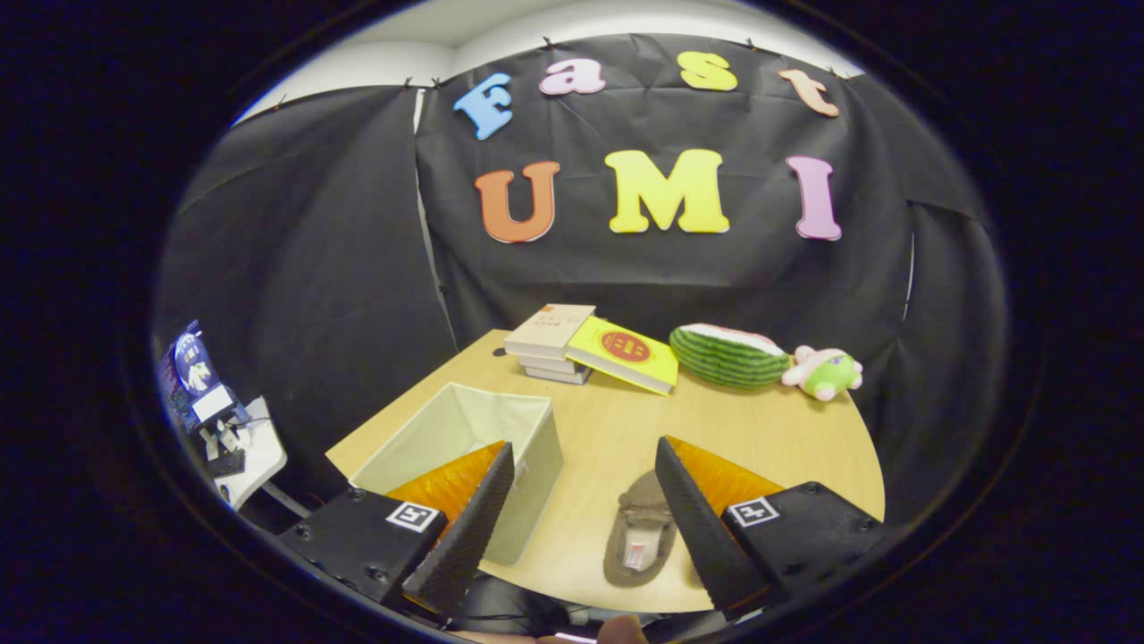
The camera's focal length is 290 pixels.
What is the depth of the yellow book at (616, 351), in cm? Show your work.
Physical size ≈ 27.1 cm
Edge pixels: (574, 334), (677, 375)
Size in pixels = √((677 − 574)² + (375 − 334)²) = 111 px
Distance = focal length × physical size / size in pixels = 290 × 27.1 / 111 = 70.8 cm
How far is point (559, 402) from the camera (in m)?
0.654
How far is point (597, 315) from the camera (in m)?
1.006
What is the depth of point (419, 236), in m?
1.015
